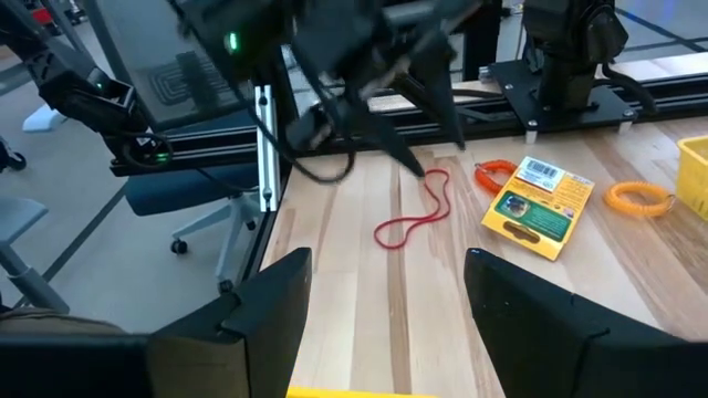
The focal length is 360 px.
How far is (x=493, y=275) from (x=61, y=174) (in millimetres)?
3065

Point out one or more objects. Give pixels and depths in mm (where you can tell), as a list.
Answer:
- box [540, 205]: 340 mm
- red rubber band [415, 221]

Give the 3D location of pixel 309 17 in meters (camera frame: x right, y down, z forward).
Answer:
(-0.027, -0.109, 0.214)

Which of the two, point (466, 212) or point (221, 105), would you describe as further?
point (221, 105)

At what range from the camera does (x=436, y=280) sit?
12.33 inches

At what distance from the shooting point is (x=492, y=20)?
0.764m

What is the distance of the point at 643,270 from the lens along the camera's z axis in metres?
0.288

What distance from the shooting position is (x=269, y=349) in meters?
0.070

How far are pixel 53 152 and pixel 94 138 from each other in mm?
297

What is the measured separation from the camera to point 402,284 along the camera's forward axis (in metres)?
0.315

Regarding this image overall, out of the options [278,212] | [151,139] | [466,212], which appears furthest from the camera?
[151,139]

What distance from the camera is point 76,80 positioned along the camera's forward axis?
43.4 centimetres

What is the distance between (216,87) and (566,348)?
5.155 feet

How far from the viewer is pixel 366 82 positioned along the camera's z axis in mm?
245

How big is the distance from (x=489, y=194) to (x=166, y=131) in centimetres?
139.3

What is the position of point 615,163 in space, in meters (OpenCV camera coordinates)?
(0.286, -0.041, 0.390)

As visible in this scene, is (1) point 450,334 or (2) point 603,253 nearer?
(1) point 450,334

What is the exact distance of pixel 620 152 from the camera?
15.87 inches
